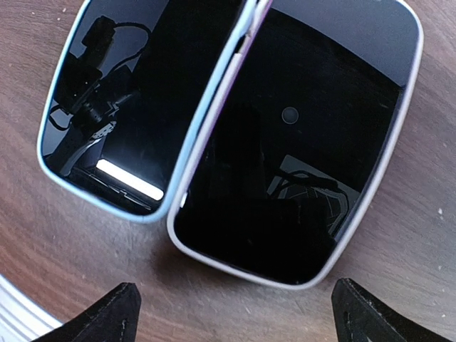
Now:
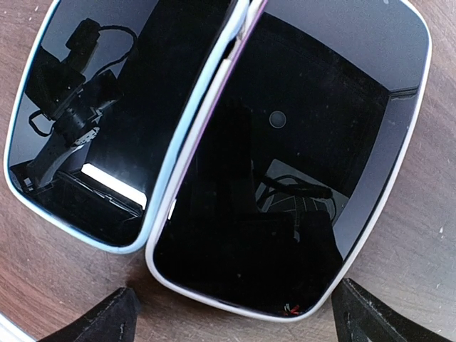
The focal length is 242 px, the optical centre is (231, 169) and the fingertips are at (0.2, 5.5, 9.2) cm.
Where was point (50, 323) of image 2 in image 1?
[71, 299]
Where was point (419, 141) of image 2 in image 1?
[414, 125]
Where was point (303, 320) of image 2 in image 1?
[309, 290]
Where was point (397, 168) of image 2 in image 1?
[390, 148]
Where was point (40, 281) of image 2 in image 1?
[65, 257]
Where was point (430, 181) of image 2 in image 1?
[427, 163]
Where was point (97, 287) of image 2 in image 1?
[120, 259]
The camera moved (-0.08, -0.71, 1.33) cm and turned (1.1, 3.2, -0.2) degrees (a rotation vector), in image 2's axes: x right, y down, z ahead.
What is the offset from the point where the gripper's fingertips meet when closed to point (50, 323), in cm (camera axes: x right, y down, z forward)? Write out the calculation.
In image 1: (71, 299)
Lens distortion: too large to triangulate
Depth by eye ≈ 9.4 cm
Right of the camera ≈ -10.8 cm
Down from the camera ≈ 9.2 cm
From the fingertips = (right, down, depth) − fingertips = (-10.8, 9.2, 9.4) − (0.2, 5.5, 9.2) = (-11.0, 3.7, 0.2) cm
Between the fingers? no
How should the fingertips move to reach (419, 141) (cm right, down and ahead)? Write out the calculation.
In image 1: (414, 125)
Lens distortion: noticeable, but triangulation still works here
With the camera's turn undone = (414, 125) rotated by (-1.1, -3.2, 0.2) degrees = (393, 132)
Parallax in x = 393 − 419 = -26 px
Pixels from centre = 393 − 231 = 162 px
Depth = (focal length × move right − pixels from centre × move ahead) / parallax = (242 × (-0.08) − 162 × 1.33) / (-26) = (-19.36 − 215.46) / (-26) = -234.82 / (-26) = 9.0 cm
Right of the camera ≈ 8.9 cm
Down from the camera ≈ -1.3 cm
From the fingertips = (right, down, depth) − fingertips = (8.9, -1.3, 9.0) − (0.2, 5.5, 9.2) = (8.7, -6.8, -0.2) cm
Between the fingers? no
